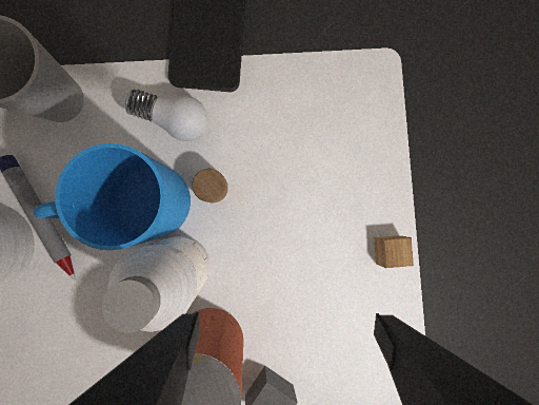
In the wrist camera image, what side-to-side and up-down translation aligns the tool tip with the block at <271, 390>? Left by 0.2 cm; down by 17.7 cm.
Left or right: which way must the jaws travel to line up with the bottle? Left.
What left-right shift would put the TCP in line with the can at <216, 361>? Left by 4.1 cm.
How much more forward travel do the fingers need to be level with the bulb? 21.9 cm.
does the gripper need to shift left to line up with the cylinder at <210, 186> Yes.
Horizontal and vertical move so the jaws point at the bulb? Left by 9.2 cm; up by 6.6 cm.
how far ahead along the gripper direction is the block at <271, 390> 15.0 cm.
